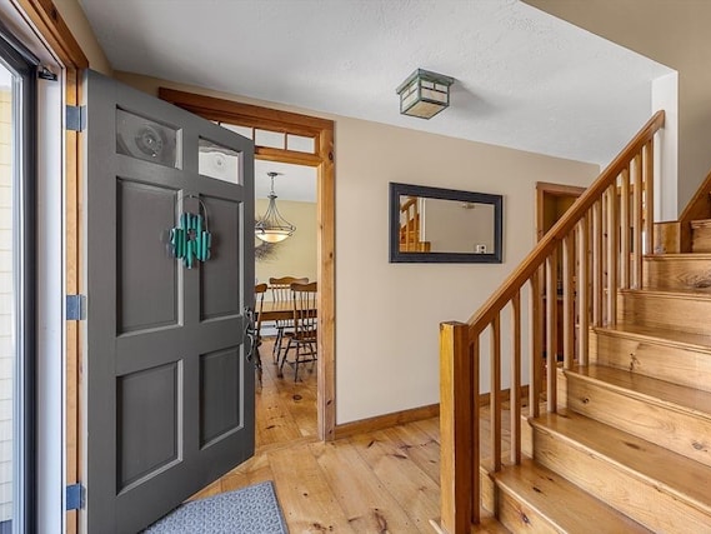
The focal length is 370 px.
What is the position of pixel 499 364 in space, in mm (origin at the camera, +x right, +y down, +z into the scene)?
(601, 407, 1537)

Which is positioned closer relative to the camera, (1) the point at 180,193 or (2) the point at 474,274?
(1) the point at 180,193

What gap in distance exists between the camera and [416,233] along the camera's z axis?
2.92m

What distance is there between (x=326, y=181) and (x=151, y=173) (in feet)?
3.69

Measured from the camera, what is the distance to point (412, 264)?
2.90 metres

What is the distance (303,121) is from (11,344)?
6.32 ft

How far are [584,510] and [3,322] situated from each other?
230cm

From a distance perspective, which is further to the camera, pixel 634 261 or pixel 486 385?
pixel 486 385

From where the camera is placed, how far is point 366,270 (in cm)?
274

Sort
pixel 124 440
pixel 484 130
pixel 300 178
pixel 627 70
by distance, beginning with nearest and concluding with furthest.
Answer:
pixel 124 440, pixel 627 70, pixel 484 130, pixel 300 178

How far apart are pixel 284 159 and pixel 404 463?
2107 mm

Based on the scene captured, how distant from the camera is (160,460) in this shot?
1.84 metres

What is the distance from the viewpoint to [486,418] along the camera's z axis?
290 centimetres

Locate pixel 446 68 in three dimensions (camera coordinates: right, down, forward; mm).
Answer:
(502, -1088, 2026)

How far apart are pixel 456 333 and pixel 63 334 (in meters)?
1.60

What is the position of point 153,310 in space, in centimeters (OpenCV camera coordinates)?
(-96, 21, 181)

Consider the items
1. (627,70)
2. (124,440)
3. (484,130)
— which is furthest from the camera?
(484,130)

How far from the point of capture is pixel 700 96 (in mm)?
2186

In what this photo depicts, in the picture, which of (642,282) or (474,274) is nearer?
(642,282)

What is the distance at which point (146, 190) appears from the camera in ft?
5.86

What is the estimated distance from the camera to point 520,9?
1.57m

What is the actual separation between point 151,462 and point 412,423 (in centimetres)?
178

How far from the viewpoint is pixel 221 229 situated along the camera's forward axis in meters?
2.12
